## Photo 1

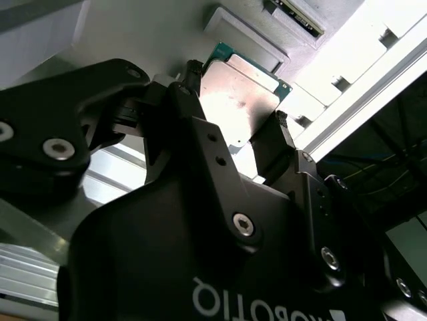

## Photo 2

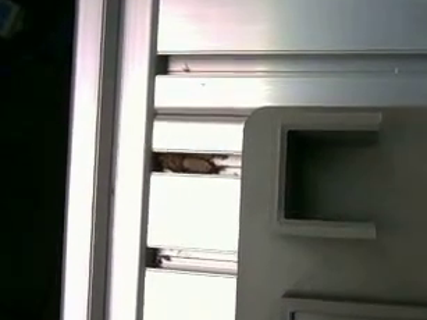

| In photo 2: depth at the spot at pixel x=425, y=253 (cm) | 20 |
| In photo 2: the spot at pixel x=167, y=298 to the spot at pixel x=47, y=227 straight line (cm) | 91 |
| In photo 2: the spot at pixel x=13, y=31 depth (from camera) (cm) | 112 |
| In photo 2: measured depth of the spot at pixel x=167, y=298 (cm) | 22 |
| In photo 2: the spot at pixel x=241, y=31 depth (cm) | 23 |
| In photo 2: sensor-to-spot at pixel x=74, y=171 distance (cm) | 23 |
